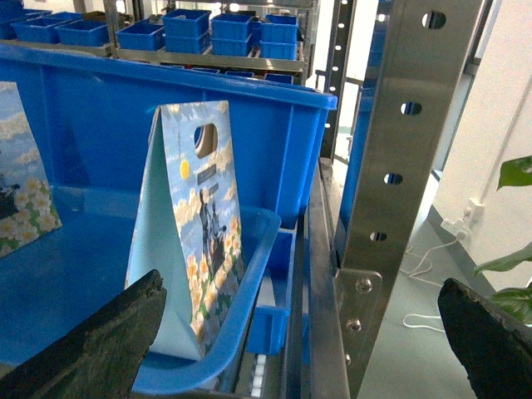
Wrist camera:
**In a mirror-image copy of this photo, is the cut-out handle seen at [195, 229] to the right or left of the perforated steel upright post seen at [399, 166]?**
right

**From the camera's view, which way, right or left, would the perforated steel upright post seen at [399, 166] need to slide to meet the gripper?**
left

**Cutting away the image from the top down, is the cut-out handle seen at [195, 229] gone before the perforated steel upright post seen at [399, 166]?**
no

